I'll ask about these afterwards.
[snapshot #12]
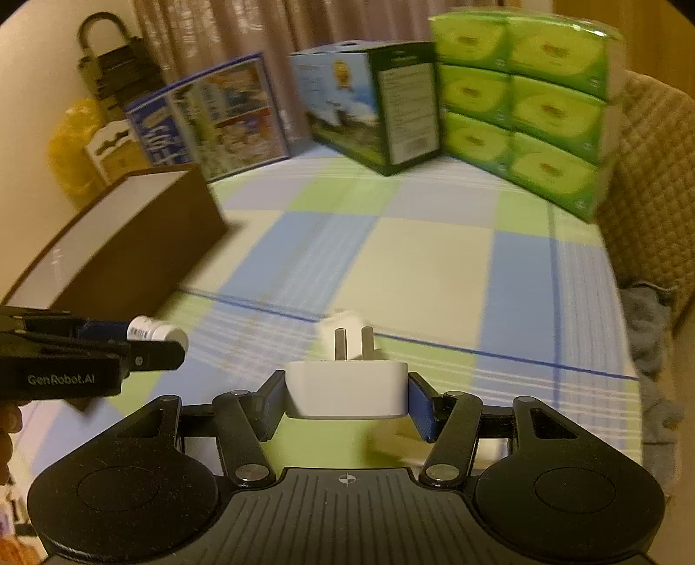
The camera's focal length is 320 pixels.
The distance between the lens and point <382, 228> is 39.1 centimeters.
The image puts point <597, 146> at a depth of 25.7 centimeters.
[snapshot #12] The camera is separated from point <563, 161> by 31.1 centimeters.
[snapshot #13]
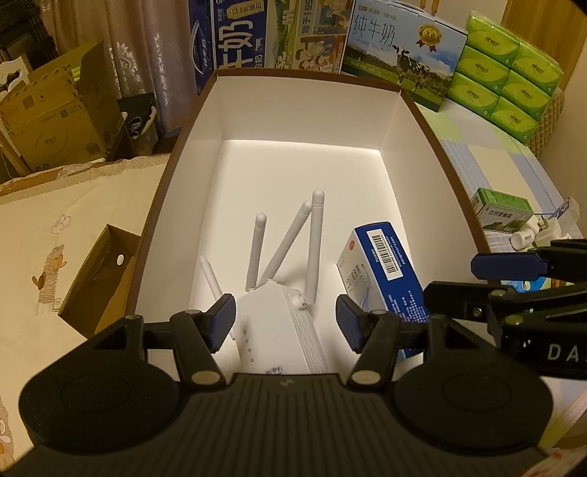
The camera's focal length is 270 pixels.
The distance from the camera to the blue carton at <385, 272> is 20.9 centimeters.
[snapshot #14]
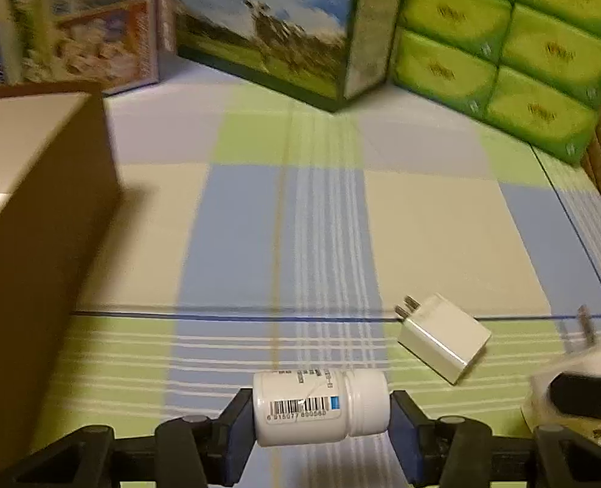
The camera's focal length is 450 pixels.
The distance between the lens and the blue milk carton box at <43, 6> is 38.1 centimeters.
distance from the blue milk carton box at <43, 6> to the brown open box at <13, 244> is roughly 33.0 centimeters
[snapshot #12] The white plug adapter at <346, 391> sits 12.4 centimeters from the camera.
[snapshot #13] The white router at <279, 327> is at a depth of 19.3 centimeters.
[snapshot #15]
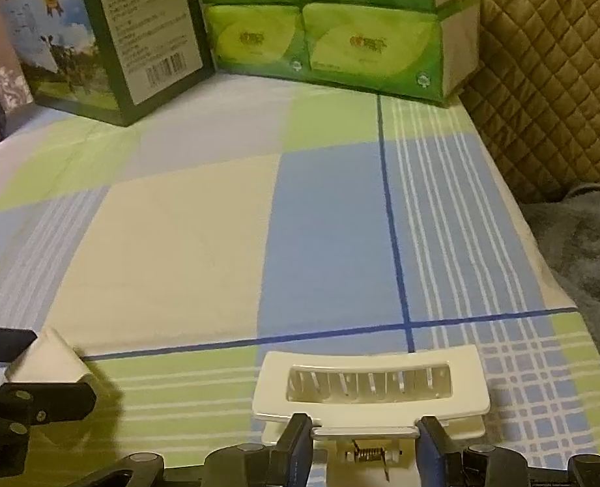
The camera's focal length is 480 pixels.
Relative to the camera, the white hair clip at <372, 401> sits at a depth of 15.7 centimeters.
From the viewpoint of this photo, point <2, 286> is 32.0 centimeters away.
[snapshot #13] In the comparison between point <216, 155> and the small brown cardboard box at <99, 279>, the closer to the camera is point <216, 155>.
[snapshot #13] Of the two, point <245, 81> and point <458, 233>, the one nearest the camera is point <458, 233>.
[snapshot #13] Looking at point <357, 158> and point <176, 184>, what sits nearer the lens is point <176, 184>.
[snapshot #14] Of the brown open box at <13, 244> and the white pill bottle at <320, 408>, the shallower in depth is the white pill bottle.
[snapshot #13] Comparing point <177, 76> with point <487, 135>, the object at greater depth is point <177, 76>.
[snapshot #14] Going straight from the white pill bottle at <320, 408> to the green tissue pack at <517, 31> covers 47.8 centimeters.
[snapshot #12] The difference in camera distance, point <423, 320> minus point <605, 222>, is -15.9 centimeters.
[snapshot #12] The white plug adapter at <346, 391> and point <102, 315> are 33.1 centimeters apart.
